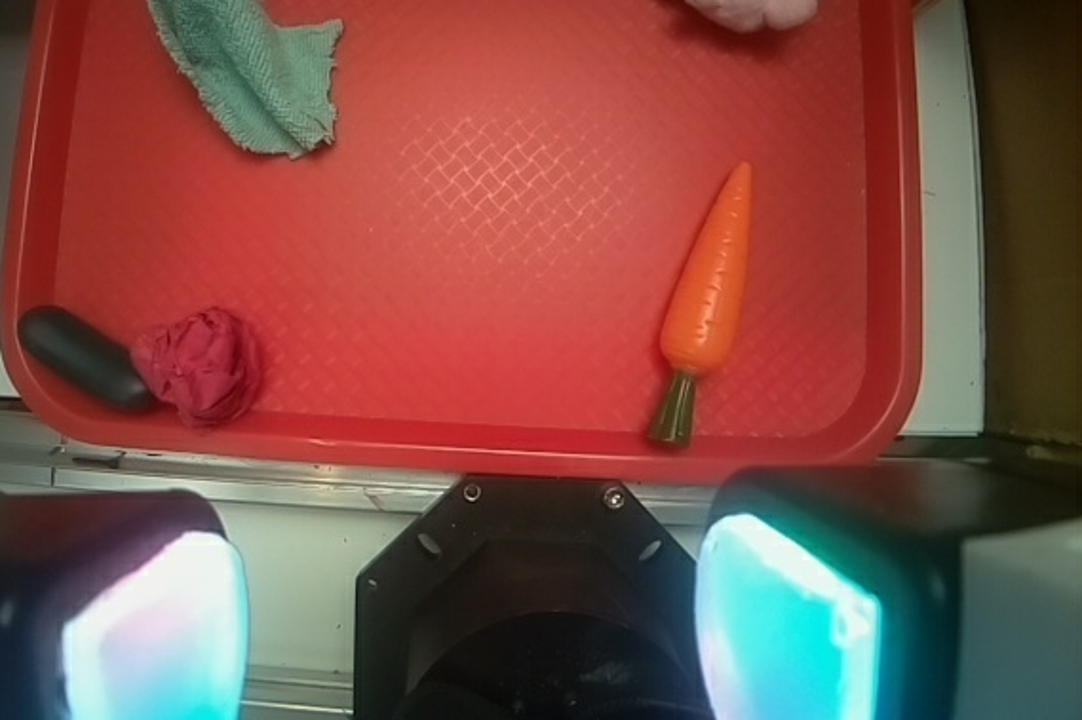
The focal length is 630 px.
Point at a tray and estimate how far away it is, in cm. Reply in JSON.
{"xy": [447, 439], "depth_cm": 27.2}
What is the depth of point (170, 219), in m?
0.295
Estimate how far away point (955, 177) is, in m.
0.295
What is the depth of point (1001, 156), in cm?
28.6
